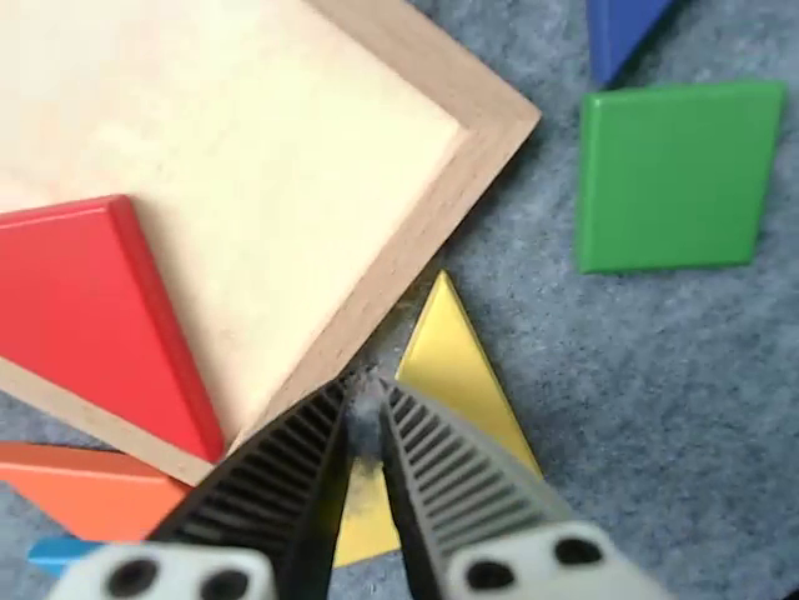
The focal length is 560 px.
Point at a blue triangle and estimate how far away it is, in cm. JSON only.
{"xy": [624, 25], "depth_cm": 9.4}
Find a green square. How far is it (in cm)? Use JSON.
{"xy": [674, 175], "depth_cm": 10.4}
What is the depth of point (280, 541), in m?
0.082
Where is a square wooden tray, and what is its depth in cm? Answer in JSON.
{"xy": [475, 139], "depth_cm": 10.7}
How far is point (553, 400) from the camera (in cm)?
14.0
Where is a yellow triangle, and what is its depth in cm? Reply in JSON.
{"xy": [450, 363], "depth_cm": 12.8}
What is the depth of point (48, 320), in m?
0.123
